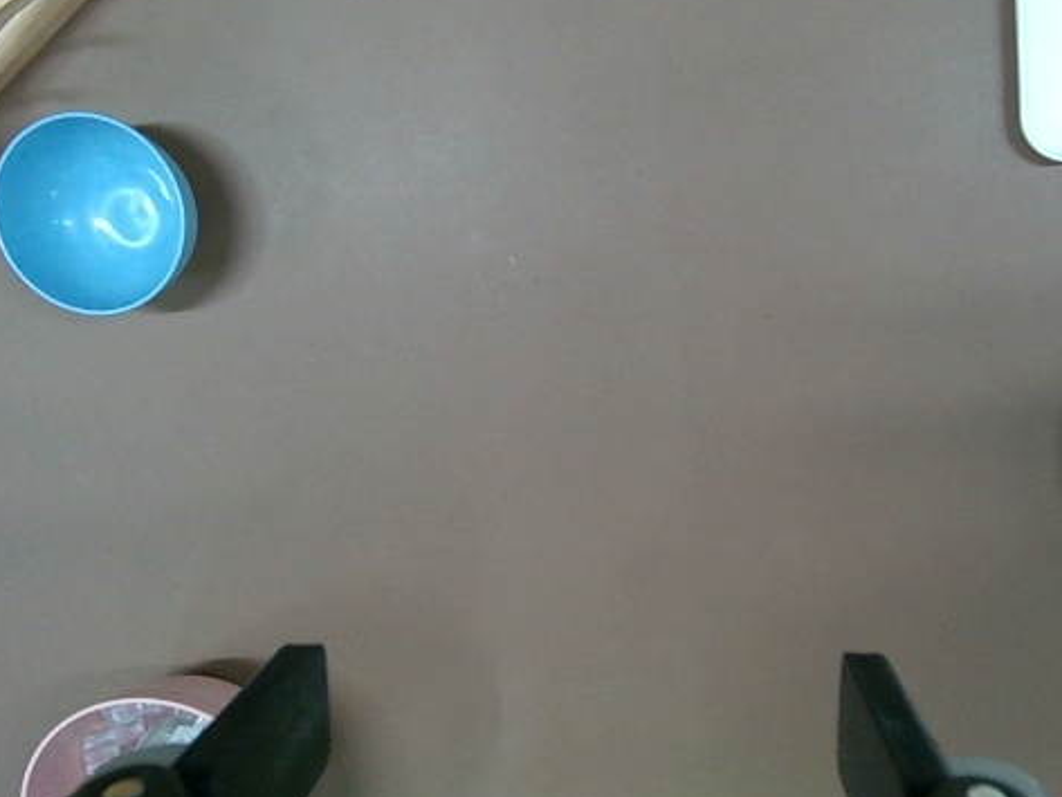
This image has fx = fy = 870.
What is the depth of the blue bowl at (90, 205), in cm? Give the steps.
Actual size ≈ 13.3 cm
Edge pixels: (23, 279), (156, 146)
Apparent size = sqrt((156 - 23)^2 + (279 - 146)^2) = 188 px
Depth = focal length * actual size / apparent size = 870 * 13.3 / 188 = 61.5 cm
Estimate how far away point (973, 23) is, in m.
0.60
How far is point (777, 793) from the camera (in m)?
0.70
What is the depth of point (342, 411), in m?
0.66
